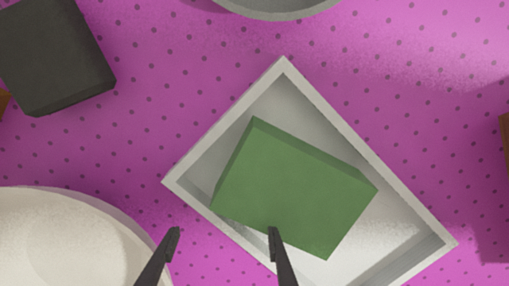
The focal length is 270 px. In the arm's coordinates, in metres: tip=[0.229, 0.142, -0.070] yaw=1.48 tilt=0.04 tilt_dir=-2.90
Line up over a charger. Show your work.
Charger: pixel (50, 56)
Going straight down, the gripper lands at: (228, 201)
Error right in the picture ~ -0.071 m
Error up in the picture ~ 0.075 m
Picture right, in the arm's axes = (cos(yaw), sin(yaw)) = (cos(1.48), sin(1.48)) = (0.091, 0.996)
Picture up, in the arm's axes = (-sin(yaw), cos(yaw)) = (-0.996, 0.091)
Move = error right * picture right + error up * picture up = -0.071 * (0.091, 0.996) + 0.075 * (-0.996, 0.091) = (-0.081, -0.064) m
New position = tip + move = (0.229, 0.142) + (-0.081, -0.064) = (0.148, 0.078) m
Length of the move = sqrt((-0.081)**2 + (-0.064)**2) = 0.103 m
Lined up before the move (within 0.02 m)? 0.103 >= 0.02, so no
